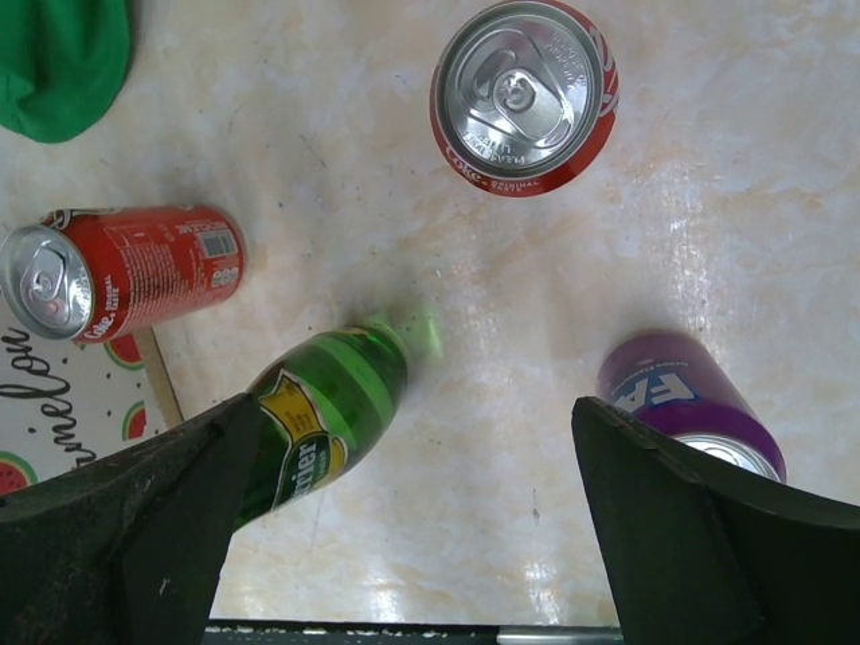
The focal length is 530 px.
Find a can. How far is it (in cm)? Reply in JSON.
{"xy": [524, 88], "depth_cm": 16.7}
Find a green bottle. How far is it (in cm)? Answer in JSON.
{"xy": [329, 395], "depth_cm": 23.9}
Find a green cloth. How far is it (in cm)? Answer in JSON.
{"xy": [63, 47], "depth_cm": 31.4}
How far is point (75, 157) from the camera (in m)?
0.352
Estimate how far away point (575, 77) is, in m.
0.164
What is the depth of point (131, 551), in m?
0.084
